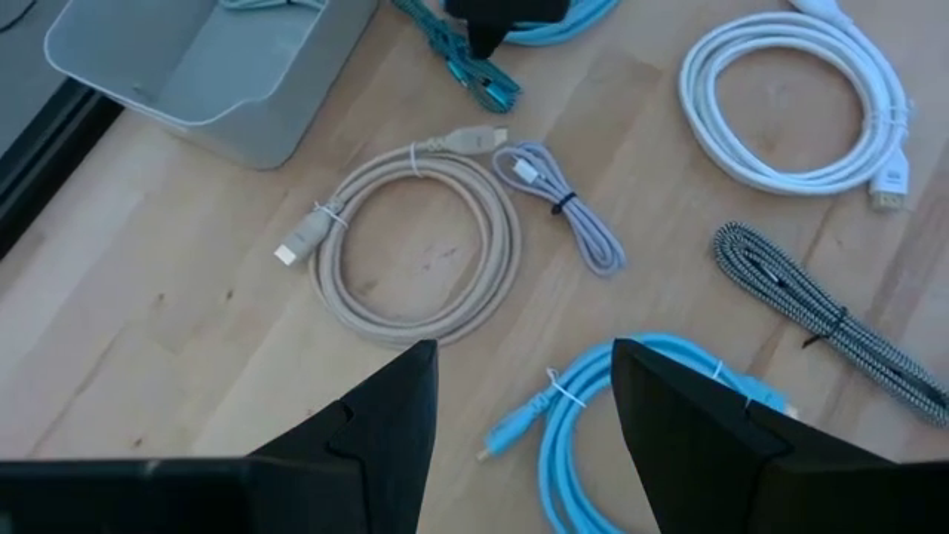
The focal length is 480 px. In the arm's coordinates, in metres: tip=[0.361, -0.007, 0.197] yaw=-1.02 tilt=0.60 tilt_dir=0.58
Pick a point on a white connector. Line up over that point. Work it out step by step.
White connector: at (891, 180)
Spot straight below the gripper: (502, 381)
Error right in the image ≈ 0.255 m
Error up in the image ≈ 0.124 m
Image right, in the arm's axes = (cos(yaw), sin(yaw)) = (cos(-1.02), sin(-1.02)) = (0.523, -0.852)
Image up, in the arm's axes = (-sin(yaw), cos(yaw)) = (0.852, 0.523)
Move = error right × image right + error up × image up = 0.255 × (0.523, -0.852) + 0.124 × (0.852, 0.523) = (0.239, -0.152) m
New position = tip + move = (0.361, -0.007) + (0.239, -0.152) = (0.600, -0.159) m
Length of the move = √(0.239² + (-0.152)²) = 0.283 m
Lined up to begin with (within 0.02 m)? 0.283 ≥ 0.02, so no
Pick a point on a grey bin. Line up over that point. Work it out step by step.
Grey bin: at (223, 71)
Spot straight below the gripper: (502, 381)
Error right in the image ≈ -0.215 m
Error up in the image ≈ 0.238 m
Image right, in the arm's axes = (cos(yaw), sin(yaw)) = (cos(-1.02), sin(-1.02)) = (0.523, -0.852)
Image up, in the arm's axes = (-sin(yaw), cos(yaw)) = (0.852, 0.523)
Move = error right × image right + error up × image up = -0.215 × (0.523, -0.852) + 0.238 × (0.852, 0.523) = (0.090, 0.308) m
New position = tip + move = (0.361, -0.007) + (0.090, 0.308) = (0.451, 0.301) m
Length of the move = √(0.090² + 0.308²) = 0.321 m
Lined up to begin with (within 0.02 m)? 0.321 ≥ 0.02, so no
